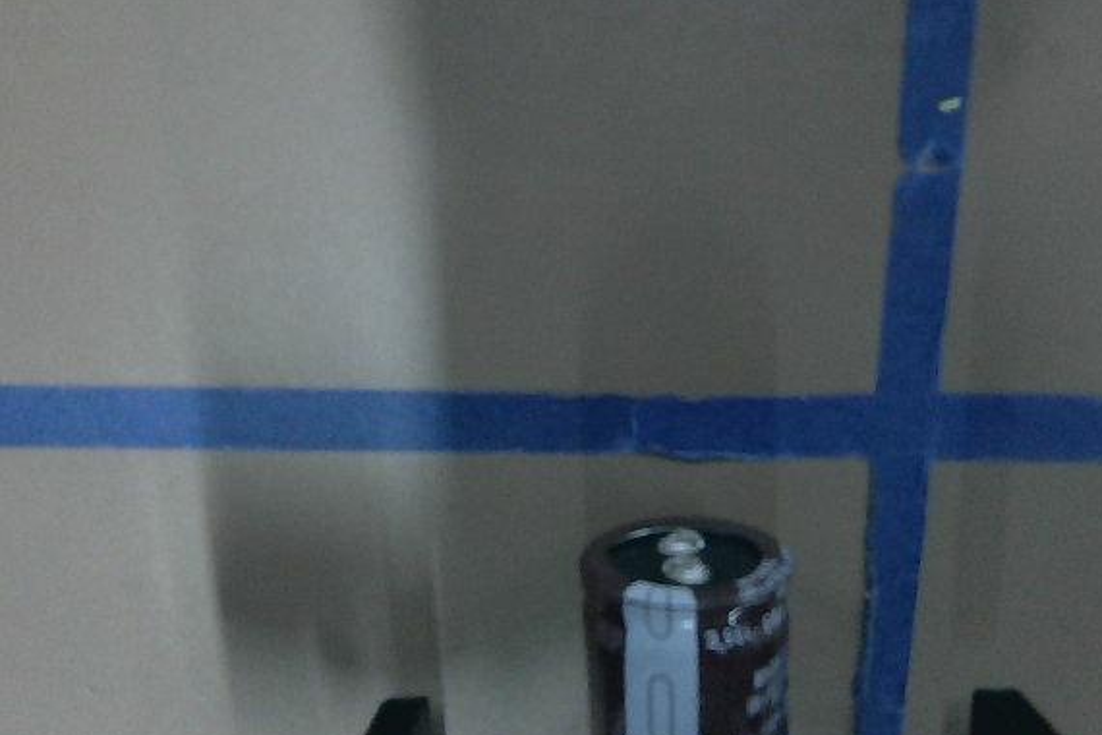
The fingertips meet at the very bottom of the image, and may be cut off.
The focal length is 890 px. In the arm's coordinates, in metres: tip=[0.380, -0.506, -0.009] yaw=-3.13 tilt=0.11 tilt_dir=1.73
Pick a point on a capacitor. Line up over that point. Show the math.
Capacitor: at (685, 594)
Where the gripper would land: (693, 715)
Error right in the picture ≈ -0.004 m
Error up in the picture ≈ 0.035 m
Picture right, in the arm's axes = (cos(yaw), sin(yaw)) = (cos(-3.13), sin(-3.13)) = (-1.000, -0.012)
Picture up, in the arm's axes = (-sin(yaw), cos(yaw)) = (0.012, -1.000)
Move = error right * picture right + error up * picture up = -0.004 * (-1.000, -0.012) + 0.035 * (0.012, -1.000) = (0.004, -0.035) m
Goal = tip + move = (0.380, -0.506) + (0.004, -0.035) = (0.384, -0.541) m
Distance to move = sqrt(0.004^2 + (-0.035)^2) = 0.035 m
Lined up already (within 0.02 m)? 0.035 >= 0.02, so no
